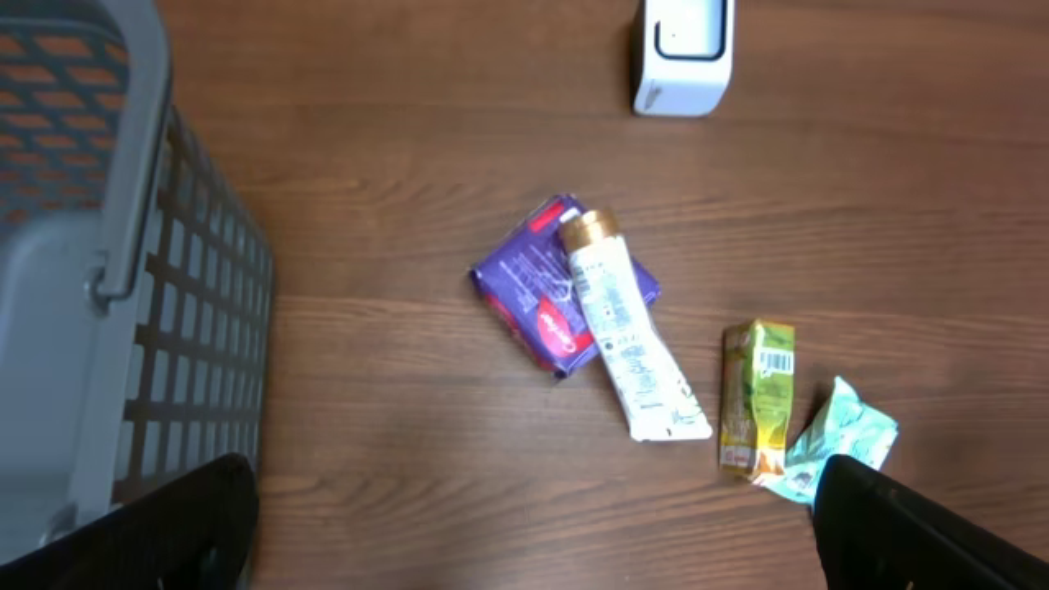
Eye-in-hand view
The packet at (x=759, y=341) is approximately six centimetres in width.
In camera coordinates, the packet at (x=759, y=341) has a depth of forty-six centimetres.
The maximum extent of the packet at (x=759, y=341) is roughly thirteen centimetres.
